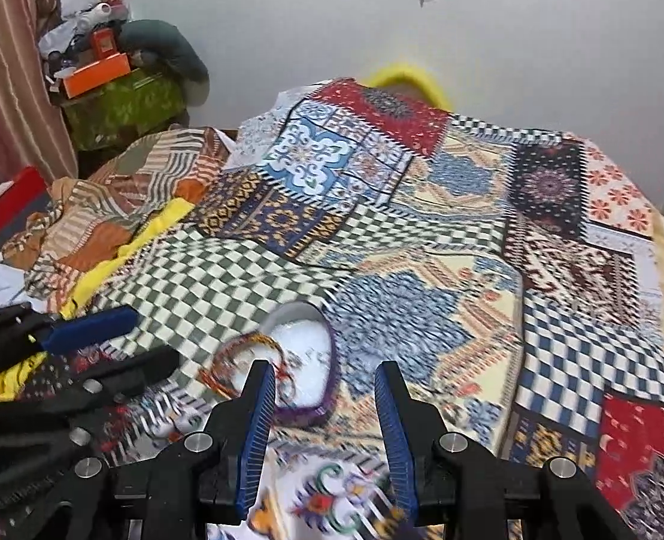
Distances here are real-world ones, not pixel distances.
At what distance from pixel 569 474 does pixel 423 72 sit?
4.591ft

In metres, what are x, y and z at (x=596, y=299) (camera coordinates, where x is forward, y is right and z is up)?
(0.367, 0.324, -0.033)

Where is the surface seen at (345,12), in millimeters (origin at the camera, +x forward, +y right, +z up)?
(1124, 59, 948)

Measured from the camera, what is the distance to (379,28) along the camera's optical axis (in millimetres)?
1130

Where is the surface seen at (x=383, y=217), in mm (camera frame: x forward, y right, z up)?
(504, 71, 72)

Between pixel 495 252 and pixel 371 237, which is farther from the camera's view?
pixel 371 237

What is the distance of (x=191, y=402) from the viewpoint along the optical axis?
28.4 cm

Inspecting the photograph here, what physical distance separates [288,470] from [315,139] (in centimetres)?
48.2

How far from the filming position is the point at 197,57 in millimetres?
1375

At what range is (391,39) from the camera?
114.7 cm

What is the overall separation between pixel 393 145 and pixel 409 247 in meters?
0.279

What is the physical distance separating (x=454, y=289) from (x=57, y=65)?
185.0 centimetres

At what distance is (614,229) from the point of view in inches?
18.33

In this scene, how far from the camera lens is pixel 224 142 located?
3.062ft

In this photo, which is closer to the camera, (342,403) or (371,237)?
(342,403)

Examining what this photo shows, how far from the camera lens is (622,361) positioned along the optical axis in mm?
253

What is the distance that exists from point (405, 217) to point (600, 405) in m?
0.348

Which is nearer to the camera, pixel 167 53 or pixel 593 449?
pixel 593 449

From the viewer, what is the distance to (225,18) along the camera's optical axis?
4.126ft

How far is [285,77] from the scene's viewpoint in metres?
1.387

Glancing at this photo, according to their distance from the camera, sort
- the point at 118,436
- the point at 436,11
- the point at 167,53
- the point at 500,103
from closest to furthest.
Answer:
the point at 118,436 → the point at 436,11 → the point at 500,103 → the point at 167,53

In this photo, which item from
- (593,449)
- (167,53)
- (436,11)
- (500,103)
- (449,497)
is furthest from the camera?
(167,53)

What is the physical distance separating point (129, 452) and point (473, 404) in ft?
0.860
